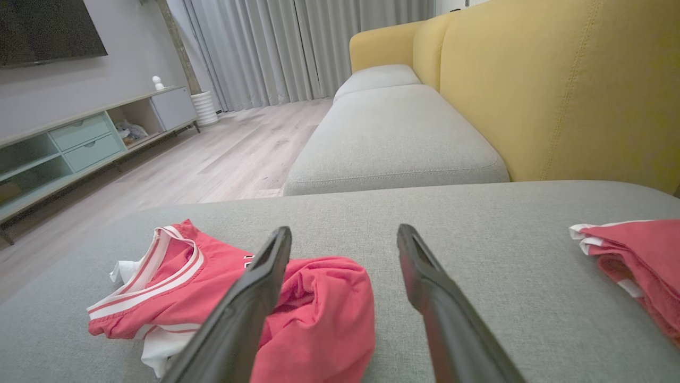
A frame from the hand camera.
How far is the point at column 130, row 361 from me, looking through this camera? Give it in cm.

26.1

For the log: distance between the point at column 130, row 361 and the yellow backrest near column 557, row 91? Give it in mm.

748

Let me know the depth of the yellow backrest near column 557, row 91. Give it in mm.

463

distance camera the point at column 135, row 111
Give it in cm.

233.8

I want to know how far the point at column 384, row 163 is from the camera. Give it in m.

0.638

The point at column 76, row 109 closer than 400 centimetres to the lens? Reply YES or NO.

YES

